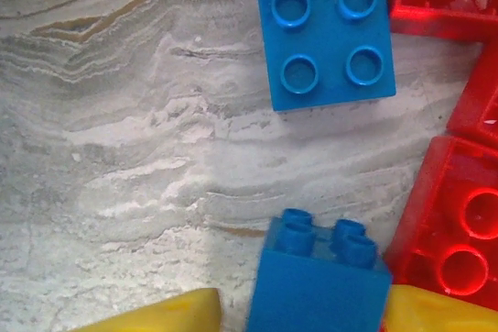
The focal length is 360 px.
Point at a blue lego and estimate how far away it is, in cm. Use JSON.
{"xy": [317, 318], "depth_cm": 7.7}
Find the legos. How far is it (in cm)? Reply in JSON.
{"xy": [320, 25], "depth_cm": 8.7}
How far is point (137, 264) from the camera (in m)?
0.117
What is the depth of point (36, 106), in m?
0.111
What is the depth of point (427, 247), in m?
0.096
